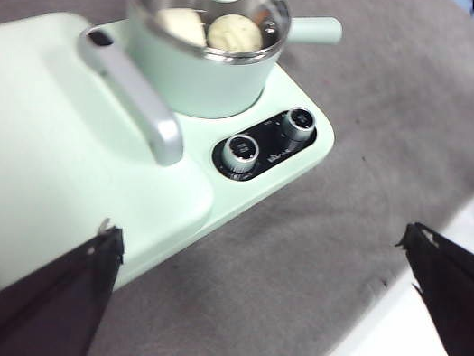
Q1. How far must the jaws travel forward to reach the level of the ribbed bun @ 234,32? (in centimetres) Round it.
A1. 29 cm

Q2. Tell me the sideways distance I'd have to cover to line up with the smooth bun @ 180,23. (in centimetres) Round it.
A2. left: 8 cm

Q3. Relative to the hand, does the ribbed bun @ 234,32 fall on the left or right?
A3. left

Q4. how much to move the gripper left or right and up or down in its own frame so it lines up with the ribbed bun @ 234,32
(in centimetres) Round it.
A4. left: 3 cm and up: 3 cm

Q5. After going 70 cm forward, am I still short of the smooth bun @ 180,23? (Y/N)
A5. N

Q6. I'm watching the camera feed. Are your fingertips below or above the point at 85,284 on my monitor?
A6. above

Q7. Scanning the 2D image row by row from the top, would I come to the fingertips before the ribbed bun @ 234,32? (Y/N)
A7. N

